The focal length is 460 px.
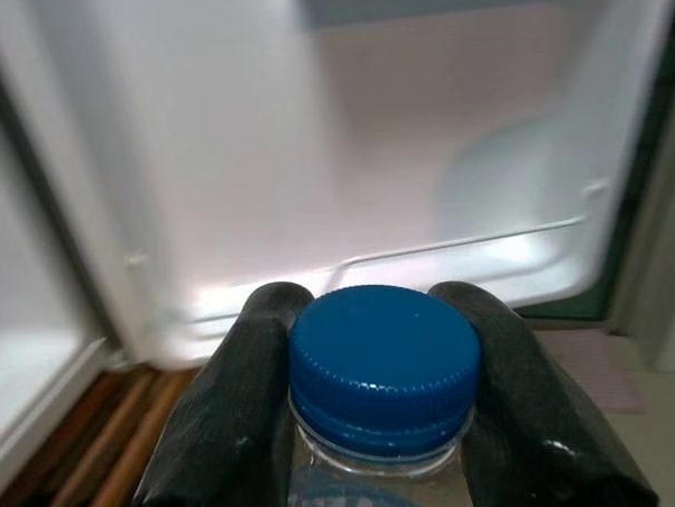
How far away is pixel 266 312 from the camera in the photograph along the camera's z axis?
0.261ft

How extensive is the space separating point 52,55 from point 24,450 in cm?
22.2

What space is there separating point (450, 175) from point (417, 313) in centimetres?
23.8

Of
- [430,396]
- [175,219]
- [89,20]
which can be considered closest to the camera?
[430,396]

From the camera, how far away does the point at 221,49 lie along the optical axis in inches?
8.99

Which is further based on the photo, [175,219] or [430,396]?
[175,219]

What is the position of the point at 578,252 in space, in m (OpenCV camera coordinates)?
(0.158, 0.000, 0.301)

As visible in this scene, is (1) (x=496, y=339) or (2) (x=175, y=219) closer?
(1) (x=496, y=339)

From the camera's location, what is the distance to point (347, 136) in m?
0.266

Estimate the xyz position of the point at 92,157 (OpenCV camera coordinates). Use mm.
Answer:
(-123, -48, 227)

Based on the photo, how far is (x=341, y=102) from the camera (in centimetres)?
25.5

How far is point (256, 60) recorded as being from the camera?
9.22 inches

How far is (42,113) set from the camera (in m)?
0.200

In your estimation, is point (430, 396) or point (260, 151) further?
point (260, 151)

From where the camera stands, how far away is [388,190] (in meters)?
0.291

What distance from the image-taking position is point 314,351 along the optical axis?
66 millimetres

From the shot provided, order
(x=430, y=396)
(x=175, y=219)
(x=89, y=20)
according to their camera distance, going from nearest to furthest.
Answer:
(x=430, y=396) < (x=89, y=20) < (x=175, y=219)

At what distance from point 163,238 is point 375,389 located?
245mm

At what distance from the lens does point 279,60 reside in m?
0.236

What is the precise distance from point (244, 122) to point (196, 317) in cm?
12.6

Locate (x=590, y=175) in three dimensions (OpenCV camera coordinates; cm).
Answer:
(16.3, -5.0, 29.4)
